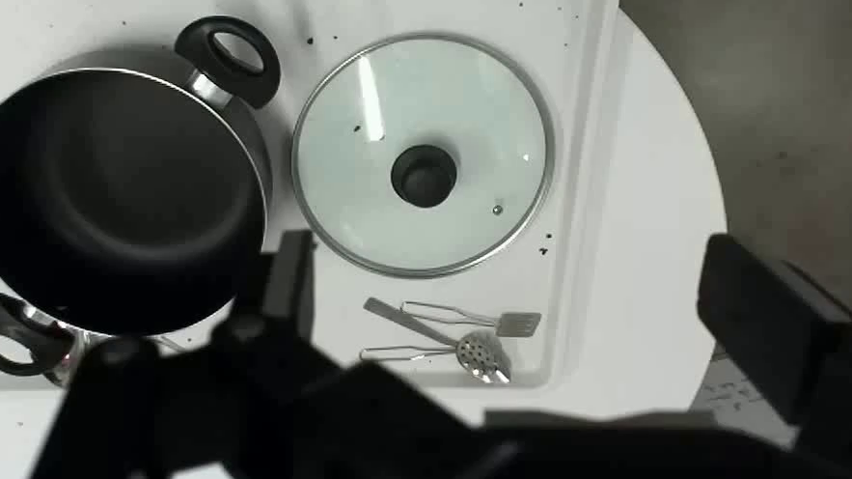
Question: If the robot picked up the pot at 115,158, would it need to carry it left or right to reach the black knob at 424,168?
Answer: right

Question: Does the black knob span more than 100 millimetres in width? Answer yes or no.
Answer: No.

